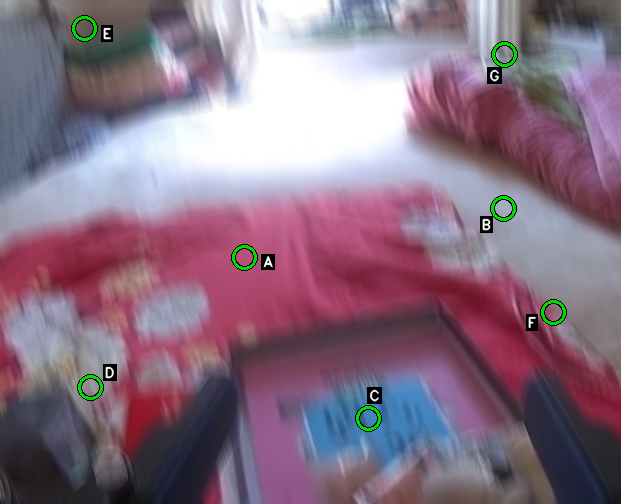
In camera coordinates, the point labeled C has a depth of 0.389 m.
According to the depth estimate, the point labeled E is 2.400 m from the camera.
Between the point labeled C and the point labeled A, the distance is 0.358 m.
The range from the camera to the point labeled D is 0.459 m.
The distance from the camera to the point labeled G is 2.767 m.
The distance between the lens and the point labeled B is 0.753 m.
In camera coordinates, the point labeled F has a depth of 0.466 m.
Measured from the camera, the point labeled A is 0.684 m away.
